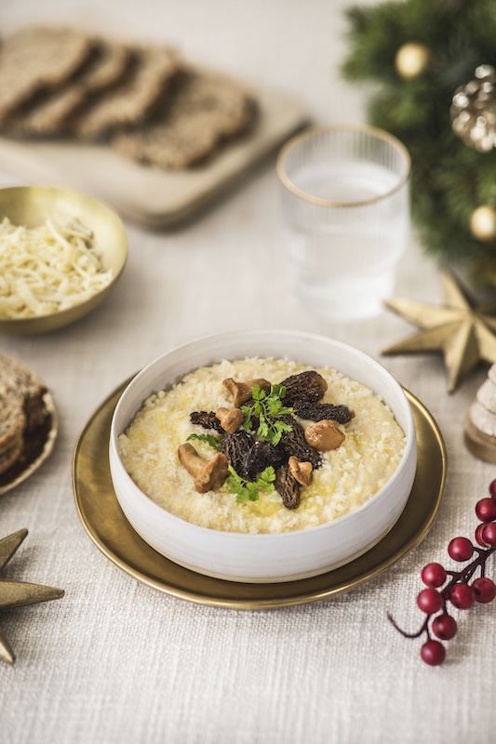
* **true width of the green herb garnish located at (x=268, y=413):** 0.032 m
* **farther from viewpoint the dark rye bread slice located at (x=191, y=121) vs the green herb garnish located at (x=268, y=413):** The dark rye bread slice
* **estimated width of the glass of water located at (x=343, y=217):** 0.084 m
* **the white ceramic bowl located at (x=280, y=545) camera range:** 0.614 m
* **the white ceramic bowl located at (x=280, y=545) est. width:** 0.155 m
